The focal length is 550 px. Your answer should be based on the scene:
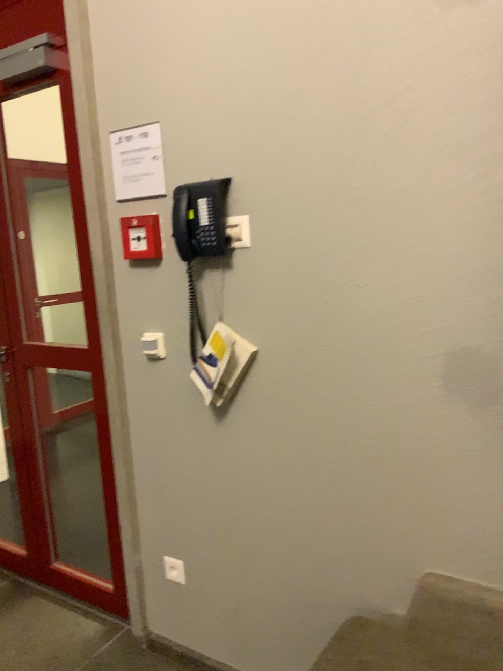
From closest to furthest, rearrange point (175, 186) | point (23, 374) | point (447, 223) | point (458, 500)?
point (447, 223)
point (458, 500)
point (175, 186)
point (23, 374)

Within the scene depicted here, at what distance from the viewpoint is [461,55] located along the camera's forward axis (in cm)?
118

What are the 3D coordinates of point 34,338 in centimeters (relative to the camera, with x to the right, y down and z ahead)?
(-91, 4, 233)

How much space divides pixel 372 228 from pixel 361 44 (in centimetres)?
42

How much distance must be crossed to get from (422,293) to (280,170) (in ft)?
1.61

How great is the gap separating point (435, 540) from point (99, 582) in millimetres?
1513

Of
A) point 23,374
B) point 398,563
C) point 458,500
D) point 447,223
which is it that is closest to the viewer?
point 447,223

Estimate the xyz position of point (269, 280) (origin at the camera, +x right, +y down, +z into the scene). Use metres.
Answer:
(0.05, -0.13, 1.54)

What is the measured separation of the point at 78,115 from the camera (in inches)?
72.9

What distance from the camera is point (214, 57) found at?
152 centimetres

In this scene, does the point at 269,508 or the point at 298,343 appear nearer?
the point at 298,343

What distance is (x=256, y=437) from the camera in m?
1.65

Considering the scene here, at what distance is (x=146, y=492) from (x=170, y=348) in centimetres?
55

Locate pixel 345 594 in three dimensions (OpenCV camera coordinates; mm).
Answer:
(269, 753, 1565)

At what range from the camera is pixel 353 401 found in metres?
1.46

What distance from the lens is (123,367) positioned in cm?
190

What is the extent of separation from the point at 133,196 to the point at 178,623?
149 cm

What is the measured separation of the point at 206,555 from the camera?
1.84 meters

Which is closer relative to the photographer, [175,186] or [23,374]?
[175,186]

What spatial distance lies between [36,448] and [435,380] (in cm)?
178

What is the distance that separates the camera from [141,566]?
2027 millimetres

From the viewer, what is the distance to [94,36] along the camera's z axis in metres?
1.74

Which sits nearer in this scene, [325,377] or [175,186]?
[325,377]
